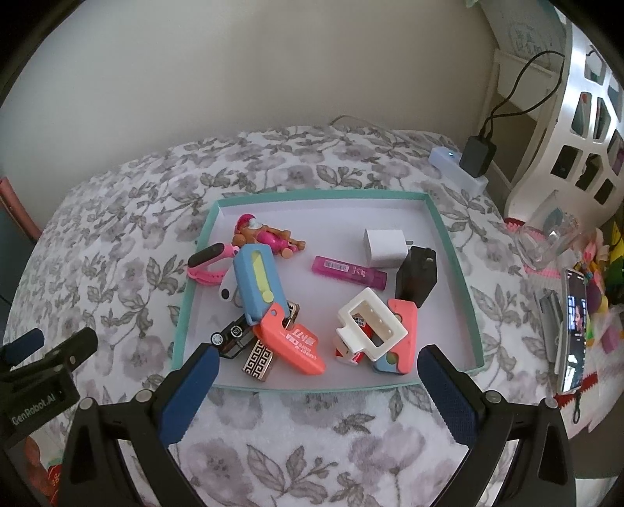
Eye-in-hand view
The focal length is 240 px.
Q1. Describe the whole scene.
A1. A table with a grey and white floral cloth holds a shallow white tray with a teal rim, filled with a jumble of small colourful items. A drinking glass and a phone sit towards the right side, near a black plug in a white power strip. Dark gripper jaws with blue pads reach in from the bottom of the view.

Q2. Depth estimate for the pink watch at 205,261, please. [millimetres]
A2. 219 mm

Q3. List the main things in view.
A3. Gripper jaws, floral tablecloth, tray, small teddy bear, purple tube, white and black blocky items, blue and orange plastic items, drinking glass, phone, power strip, black plug

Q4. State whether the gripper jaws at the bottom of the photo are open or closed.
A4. The gripper jaws are open.

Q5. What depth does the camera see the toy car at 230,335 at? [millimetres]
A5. 198 mm

